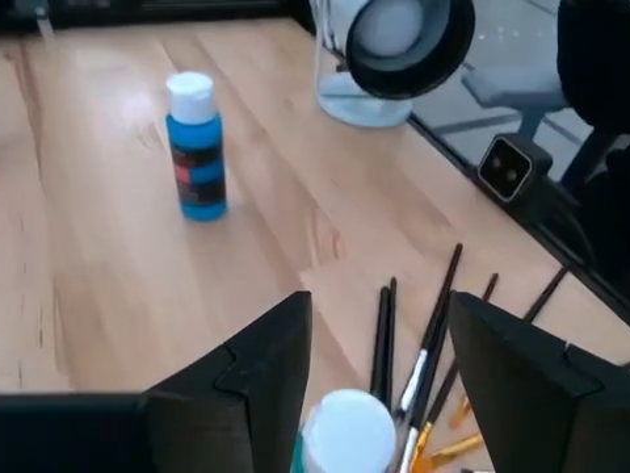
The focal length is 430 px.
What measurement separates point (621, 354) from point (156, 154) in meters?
0.377

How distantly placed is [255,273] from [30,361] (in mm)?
129

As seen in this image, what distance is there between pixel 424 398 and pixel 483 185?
0.213 m

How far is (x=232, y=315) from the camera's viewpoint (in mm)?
261

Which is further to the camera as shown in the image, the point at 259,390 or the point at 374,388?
the point at 374,388

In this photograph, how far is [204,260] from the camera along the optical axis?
0.947 ft

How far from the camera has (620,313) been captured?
0.938ft

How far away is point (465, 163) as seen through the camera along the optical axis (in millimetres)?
396

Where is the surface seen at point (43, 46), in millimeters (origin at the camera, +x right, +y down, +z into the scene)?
(-290, -204, 475)

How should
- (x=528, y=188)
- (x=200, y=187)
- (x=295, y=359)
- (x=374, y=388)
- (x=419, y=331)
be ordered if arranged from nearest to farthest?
1. (x=295, y=359)
2. (x=374, y=388)
3. (x=419, y=331)
4. (x=200, y=187)
5. (x=528, y=188)

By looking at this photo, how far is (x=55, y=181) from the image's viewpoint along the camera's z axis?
32.9cm

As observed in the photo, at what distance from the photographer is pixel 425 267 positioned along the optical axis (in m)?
0.303

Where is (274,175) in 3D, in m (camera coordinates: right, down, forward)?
(-0.033, -0.051, 0.360)

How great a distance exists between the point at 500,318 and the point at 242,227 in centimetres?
24.8

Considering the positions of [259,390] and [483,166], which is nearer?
[259,390]

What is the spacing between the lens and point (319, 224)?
12.74 inches

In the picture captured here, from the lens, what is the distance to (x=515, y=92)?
0.604m

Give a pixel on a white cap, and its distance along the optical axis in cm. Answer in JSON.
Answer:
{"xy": [348, 434], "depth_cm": 11.9}
